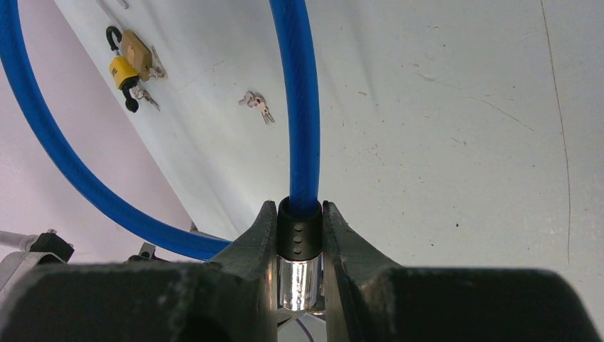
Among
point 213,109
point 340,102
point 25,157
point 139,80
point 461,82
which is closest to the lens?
point 461,82

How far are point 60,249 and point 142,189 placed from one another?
0.548m

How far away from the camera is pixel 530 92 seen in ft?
0.571

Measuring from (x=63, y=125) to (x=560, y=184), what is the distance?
0.760 metres

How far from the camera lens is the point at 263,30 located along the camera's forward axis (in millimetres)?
273

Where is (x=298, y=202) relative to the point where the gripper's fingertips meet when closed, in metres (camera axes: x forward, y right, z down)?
(-0.019, -0.002, -0.004)

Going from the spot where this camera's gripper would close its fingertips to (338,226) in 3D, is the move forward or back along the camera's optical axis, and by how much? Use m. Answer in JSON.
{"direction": "back", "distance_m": 0.042}

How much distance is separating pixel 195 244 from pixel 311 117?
0.305 ft

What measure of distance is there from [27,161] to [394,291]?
74.3 cm

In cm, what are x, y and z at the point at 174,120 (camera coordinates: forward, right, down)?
(48.6, -20.6, -8.3)

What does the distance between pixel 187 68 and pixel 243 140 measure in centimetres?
11.4

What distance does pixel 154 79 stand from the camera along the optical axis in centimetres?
45.3

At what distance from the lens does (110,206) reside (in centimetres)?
16.4

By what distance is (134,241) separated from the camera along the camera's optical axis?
69.1cm

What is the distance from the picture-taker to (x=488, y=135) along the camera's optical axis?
7.94 inches

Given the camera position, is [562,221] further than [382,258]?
Yes

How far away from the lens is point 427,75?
205 mm

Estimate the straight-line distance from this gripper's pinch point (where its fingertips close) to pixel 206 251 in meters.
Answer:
0.056

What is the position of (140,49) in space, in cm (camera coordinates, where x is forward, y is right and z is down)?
(41.1, -22.2, -16.6)

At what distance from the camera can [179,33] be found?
13.93 inches

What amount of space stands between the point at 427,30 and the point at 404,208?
0.506 feet

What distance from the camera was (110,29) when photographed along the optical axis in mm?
443

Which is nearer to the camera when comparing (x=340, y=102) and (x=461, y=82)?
(x=461, y=82)

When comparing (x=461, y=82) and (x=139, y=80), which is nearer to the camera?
(x=461, y=82)

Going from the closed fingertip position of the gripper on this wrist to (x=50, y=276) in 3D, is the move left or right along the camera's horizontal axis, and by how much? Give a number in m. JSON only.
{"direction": "left", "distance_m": 0.029}

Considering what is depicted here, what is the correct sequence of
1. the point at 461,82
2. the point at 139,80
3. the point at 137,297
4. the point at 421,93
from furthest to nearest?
the point at 139,80 → the point at 421,93 → the point at 461,82 → the point at 137,297

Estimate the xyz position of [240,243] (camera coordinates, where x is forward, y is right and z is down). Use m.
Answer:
(0.093, -0.019, 0.022)
